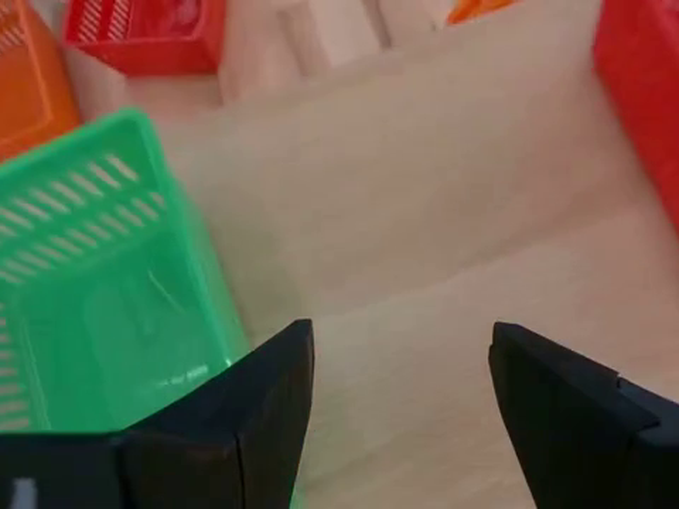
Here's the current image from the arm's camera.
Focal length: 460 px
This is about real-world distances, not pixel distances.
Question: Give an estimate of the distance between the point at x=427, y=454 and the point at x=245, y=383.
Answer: ~0.125m

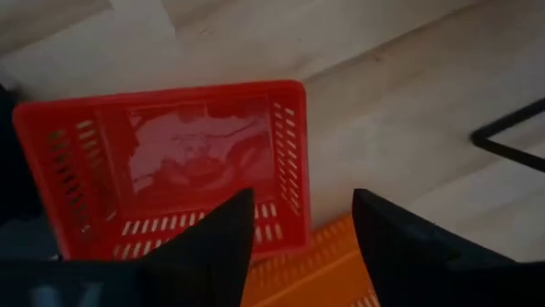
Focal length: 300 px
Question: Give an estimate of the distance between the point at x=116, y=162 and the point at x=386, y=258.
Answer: ~0.197m

